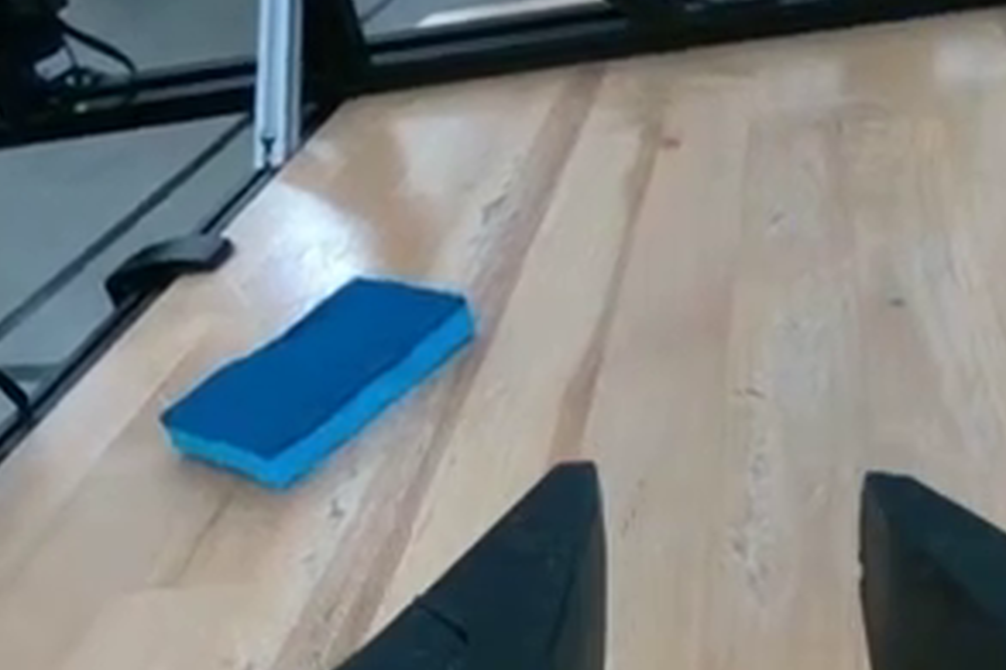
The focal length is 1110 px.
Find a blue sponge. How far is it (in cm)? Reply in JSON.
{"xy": [293, 400], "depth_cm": 40.3}
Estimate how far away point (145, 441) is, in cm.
41.9
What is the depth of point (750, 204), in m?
0.499
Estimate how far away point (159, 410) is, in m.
0.438
